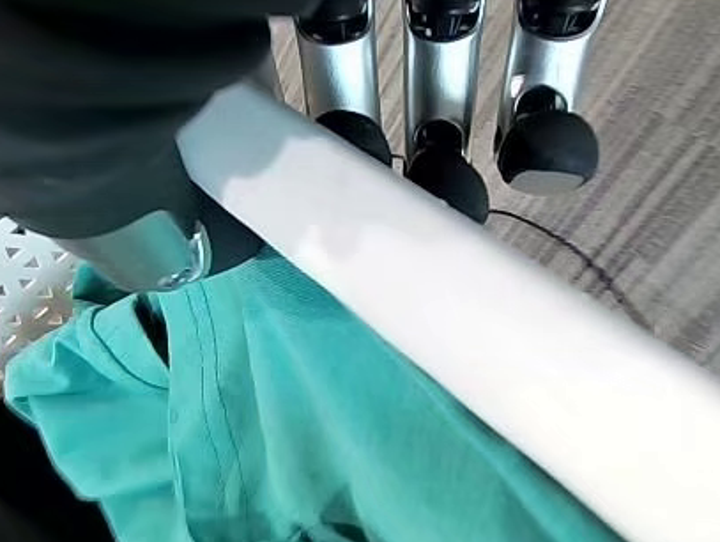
Operator: Which one is farther, camera-wise: the spot at [589, 193] or the spot at [469, 80]?
Robot: spot at [589, 193]
Operator: In this picture, how far from the camera is the spot at [349, 176] in cm? Leave out the unit.
Robot: 7.5
Operator: What's the distance to the spot at [593, 303] from the camera position in cm? Leave out the unit.
Robot: 6.5
Operator: What's the camera depth reading for the spot at [545, 50] in cm? Leave out the unit.
Robot: 11.5
Operator: In this picture, how far from the camera is the spot at [556, 521] in cm? Leave out the unit.
Robot: 6.7
Operator: What distance separates the spot at [257, 130] from the camera in cm? Leave out the unit.
Robot: 8.1
Operator: how far is it the spot at [589, 193] to the spot at [469, 80]
Use cm. Leave out the unit.
Robot: 69.4
